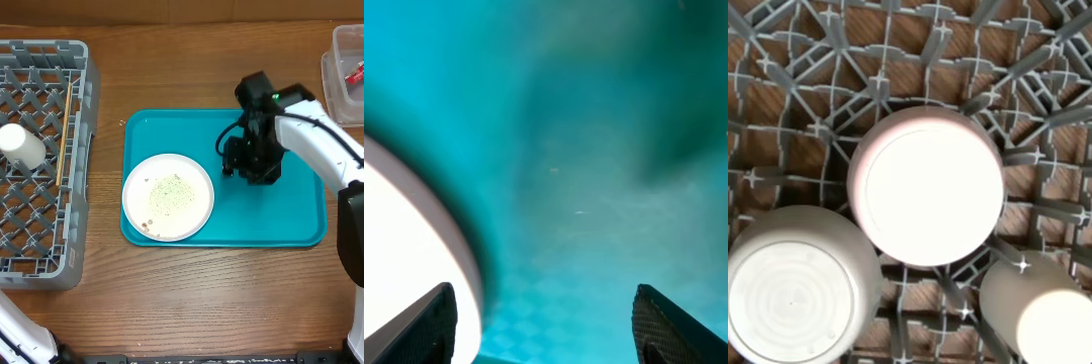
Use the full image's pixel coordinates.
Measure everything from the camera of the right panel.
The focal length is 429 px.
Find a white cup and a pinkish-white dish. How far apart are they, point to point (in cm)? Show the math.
White cup: at (1043, 311), depth ≈ 27.2 cm
Pinkish-white dish: at (925, 187), depth ≈ 27.7 cm
Offset in the image plane ≈ 11.0 cm
Depth offset = 27.7 - 27.2 = 0.5 cm
Distance = sqrt(offset in the image plane^2 + depth offset^2) = sqrt(11.0^2 + 0.5^2) = 11.0 cm
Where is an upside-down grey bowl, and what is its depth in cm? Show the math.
Pixel: (798, 288)
Opposite edges: (728, 255), (867, 324)
Size in the image = sqrt((867 - 728)^2 + (324 - 255)^2) = 155 px
True size ≈ 10.5 cm
Distance from the camera = focal length * true size / size in the image = 429 * 10.5 / 155 = 29.1 cm
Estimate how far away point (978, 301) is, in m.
0.375
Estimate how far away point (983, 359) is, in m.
0.385
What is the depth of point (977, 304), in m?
0.375
